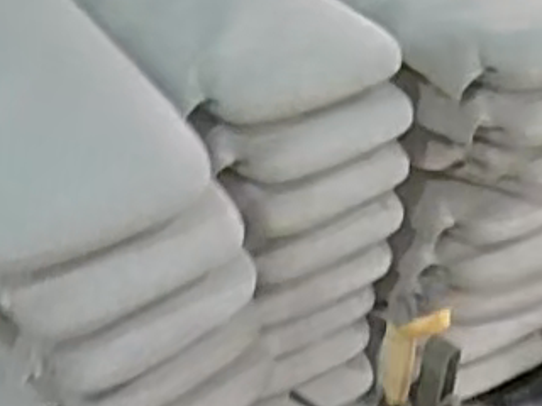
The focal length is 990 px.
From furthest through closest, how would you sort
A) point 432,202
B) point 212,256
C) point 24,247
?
point 432,202, point 212,256, point 24,247

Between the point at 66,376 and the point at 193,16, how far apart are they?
0.388 m

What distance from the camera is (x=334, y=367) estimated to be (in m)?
1.069

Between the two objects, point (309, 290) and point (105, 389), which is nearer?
point (105, 389)

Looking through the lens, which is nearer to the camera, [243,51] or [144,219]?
[144,219]

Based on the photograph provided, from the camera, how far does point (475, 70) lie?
0.915m

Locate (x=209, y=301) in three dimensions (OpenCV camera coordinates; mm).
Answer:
(-48, 76, 754)

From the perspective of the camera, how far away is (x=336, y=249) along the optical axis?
0.928 metres

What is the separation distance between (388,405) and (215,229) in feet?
0.693

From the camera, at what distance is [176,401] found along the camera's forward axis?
0.765m

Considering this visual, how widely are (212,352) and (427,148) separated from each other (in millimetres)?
330

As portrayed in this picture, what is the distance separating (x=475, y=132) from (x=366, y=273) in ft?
0.578

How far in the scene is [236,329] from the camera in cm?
79.1

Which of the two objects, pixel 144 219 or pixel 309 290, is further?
pixel 309 290

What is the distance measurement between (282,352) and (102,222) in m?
0.338

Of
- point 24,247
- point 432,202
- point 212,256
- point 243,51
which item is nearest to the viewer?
point 24,247

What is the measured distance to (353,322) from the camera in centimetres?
103.3

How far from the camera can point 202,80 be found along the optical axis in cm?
85.5

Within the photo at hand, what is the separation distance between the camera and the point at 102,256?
687 mm

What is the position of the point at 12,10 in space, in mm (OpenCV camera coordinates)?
(-223, -165, 854)

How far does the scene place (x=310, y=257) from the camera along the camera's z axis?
91.0cm

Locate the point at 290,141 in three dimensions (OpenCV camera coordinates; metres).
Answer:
(0.015, -0.052, 0.856)

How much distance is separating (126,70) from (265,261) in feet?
0.675
